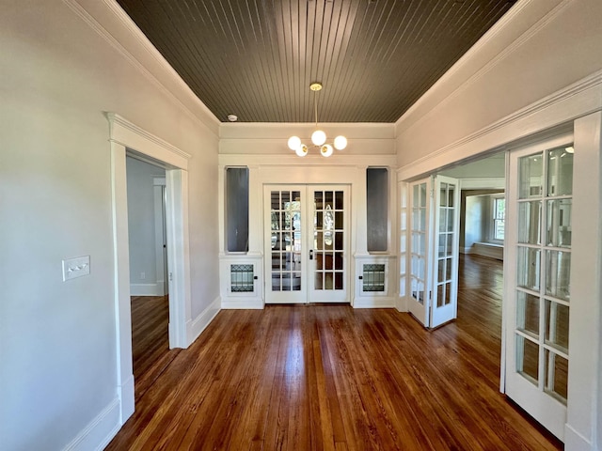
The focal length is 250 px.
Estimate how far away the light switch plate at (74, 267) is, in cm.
149.3
